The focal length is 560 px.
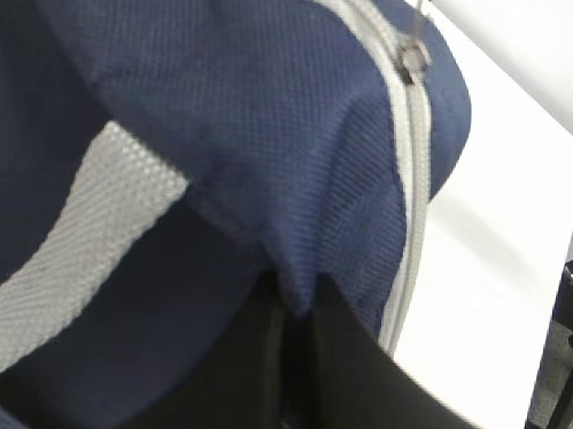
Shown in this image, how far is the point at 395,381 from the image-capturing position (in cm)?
7.9

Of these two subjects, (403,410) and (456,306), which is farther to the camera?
(456,306)

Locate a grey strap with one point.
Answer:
(47, 274)

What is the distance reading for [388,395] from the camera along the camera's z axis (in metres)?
0.075

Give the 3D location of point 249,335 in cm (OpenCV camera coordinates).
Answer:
(-0.6, 1.9, 9.1)

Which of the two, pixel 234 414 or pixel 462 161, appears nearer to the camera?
pixel 234 414

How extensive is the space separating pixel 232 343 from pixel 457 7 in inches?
25.06

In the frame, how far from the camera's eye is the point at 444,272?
41.3 centimetres

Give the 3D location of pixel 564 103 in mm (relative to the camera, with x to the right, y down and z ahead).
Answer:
(311, -124, 633)

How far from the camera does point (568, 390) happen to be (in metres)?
1.164

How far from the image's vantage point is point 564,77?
0.616 metres

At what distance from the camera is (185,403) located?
7.1cm

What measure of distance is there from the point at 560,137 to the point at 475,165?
150 mm

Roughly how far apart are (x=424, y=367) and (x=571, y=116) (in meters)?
0.413

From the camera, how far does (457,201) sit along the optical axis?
45.6cm

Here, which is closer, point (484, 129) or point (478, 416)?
point (478, 416)

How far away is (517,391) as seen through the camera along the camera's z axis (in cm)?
39.1

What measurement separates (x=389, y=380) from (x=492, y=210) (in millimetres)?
423
